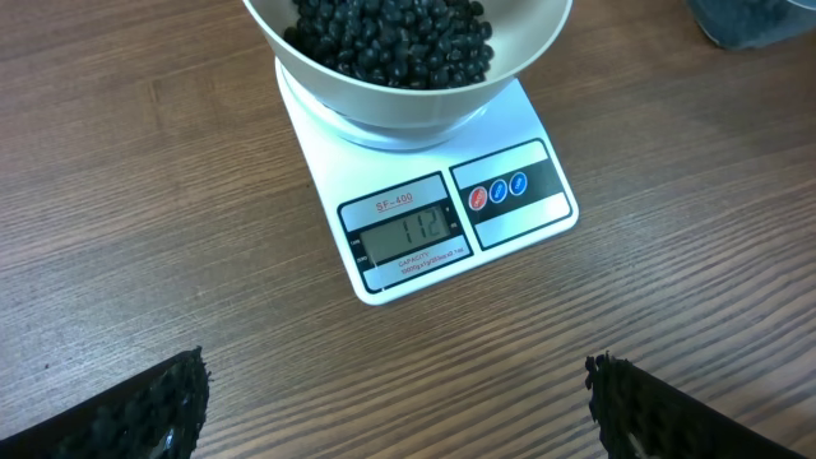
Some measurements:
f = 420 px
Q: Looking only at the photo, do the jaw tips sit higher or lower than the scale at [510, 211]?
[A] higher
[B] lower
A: B
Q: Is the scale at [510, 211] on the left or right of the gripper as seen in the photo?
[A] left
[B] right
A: B
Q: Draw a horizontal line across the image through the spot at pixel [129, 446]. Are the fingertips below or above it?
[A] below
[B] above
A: B
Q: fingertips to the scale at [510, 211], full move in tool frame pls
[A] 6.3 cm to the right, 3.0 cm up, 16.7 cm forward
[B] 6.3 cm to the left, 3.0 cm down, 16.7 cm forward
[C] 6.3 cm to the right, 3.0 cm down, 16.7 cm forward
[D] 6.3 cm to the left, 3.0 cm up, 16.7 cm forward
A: C
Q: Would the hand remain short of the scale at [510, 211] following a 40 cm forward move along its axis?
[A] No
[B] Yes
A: A
